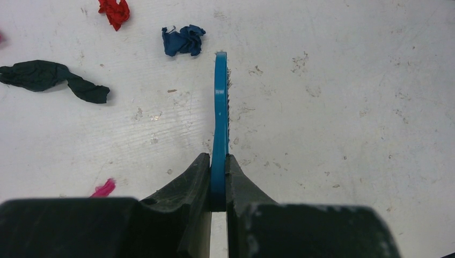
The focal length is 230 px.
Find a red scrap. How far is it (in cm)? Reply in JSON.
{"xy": [116, 10], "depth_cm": 28.8}
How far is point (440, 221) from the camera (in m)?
0.369
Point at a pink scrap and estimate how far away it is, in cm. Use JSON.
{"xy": [103, 190], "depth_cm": 29.8}
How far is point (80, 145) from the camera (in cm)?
29.9
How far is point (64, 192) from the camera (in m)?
0.294
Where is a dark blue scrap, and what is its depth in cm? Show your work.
Pixel: (182, 42)
Opposite edges: (164, 41), (201, 40)
Apparent size = √((201 − 164)² + (41 − 40)²) = 37 px
Physical size ≈ 4.9 cm
Distance = focal length × physical size / apparent size = 230 × 4.9 / 37 = 30.5 cm
